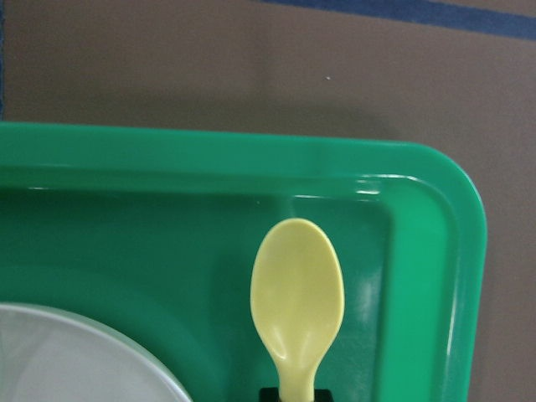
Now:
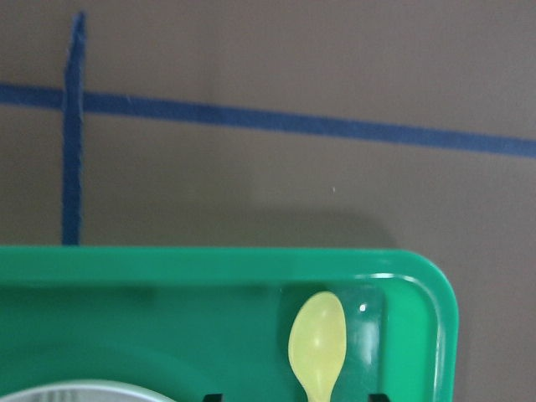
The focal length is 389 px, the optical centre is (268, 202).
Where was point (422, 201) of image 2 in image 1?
[439, 98]
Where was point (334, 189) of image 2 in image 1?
[329, 79]
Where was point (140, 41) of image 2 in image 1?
out of view
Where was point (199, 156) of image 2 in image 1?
[158, 28]
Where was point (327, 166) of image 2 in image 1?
[321, 48]
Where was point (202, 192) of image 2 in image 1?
[162, 76]
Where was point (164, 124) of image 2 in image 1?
out of view
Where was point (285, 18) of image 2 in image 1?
out of view
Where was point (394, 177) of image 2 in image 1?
[405, 66]
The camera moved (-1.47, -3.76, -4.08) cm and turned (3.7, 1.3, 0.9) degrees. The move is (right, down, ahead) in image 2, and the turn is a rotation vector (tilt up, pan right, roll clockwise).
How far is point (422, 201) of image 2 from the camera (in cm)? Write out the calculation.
Match in image 1: (439, 98)
Lens distortion: small
Without the rotation = (439, 98) rotated by (-3.7, -1.3, -0.9) degrees = (425, 123)
Disparity in y = 123 - 201 = -78 px
Pixels from centre = 123 - 202 = -79 px
Depth = (focal length * move down - pixels from centre * move ahead) / disparity = (389 * (-3.76) - (-79) * (-4.08)) / (-78) = (-1462.64 - 322.32) / (-78) = -1784.96 / (-78) = 22.9 cm
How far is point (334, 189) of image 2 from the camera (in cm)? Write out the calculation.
Match in image 1: (329, 79)
Lens distortion: small
Without the rotation = (329, 79) rotated by (-3.7, -1.3, -0.9) degrees = (317, 106)
Disparity in y = 106 - 189 = -83 px
Pixels from centre = 106 - 202 = -96 px
Depth = (focal length * move down - pixels from centre * move ahead) / disparity = (389 * (-3.76) - (-96) * (-4.08)) / (-83) = (-1462.64 - 391.68) / (-83) = -1854.32 / (-83) = 22.3 cm
